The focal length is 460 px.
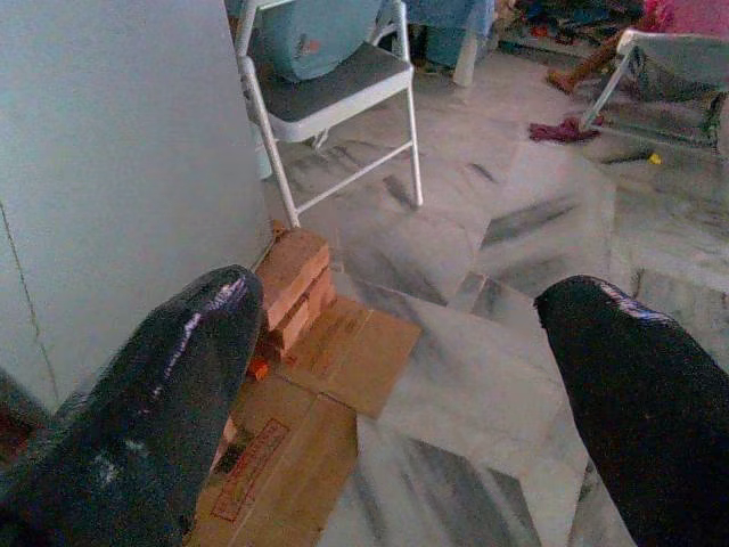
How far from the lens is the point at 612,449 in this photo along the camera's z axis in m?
0.078

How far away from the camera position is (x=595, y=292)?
9.0cm

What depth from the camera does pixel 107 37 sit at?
17.24 inches

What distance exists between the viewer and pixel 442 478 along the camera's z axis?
81.4 centimetres

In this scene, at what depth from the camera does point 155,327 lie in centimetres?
7.1

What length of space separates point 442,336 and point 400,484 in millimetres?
322

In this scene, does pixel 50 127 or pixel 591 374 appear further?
pixel 50 127

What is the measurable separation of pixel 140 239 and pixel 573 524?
800 millimetres

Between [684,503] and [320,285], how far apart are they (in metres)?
0.905

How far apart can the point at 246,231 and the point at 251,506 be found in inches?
18.12

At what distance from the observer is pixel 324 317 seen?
102.7 centimetres

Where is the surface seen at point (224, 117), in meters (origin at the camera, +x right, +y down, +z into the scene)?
(-0.193, -0.210, 0.641)

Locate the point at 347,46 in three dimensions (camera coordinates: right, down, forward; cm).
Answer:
(-3.3, -46.2, 95.5)

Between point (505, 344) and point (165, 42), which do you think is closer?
point (165, 42)

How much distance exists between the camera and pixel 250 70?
2.553 ft

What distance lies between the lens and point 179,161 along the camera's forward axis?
0.577m

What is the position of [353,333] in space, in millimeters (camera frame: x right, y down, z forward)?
(-22, 138, 1003)

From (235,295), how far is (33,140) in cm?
42.5

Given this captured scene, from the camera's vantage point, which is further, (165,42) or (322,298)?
(322,298)

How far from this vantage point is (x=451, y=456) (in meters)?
0.839

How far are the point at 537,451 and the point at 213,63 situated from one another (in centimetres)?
82.5

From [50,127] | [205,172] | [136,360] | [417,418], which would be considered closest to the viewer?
[136,360]

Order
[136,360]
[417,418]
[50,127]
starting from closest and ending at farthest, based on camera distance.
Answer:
[136,360]
[50,127]
[417,418]
